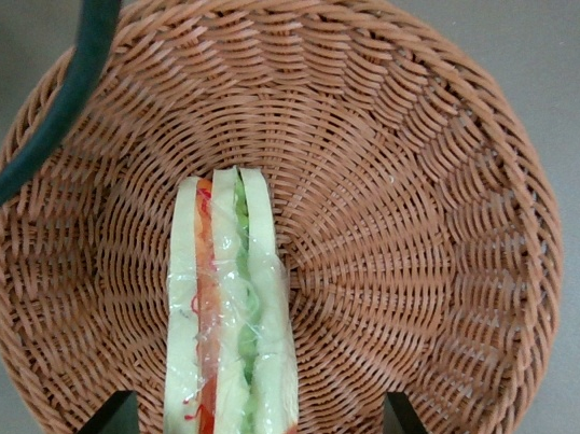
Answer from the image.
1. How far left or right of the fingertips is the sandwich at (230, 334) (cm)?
left: 1.3
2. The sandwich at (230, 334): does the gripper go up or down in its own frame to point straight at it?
up
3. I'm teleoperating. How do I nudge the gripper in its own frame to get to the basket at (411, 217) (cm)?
right: 7.8, up: 6.6, forward: 8.2
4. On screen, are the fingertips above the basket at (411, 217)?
nope
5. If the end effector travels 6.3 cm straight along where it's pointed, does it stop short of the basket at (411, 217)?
yep
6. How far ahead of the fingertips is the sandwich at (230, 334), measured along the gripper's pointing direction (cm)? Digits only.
0.6
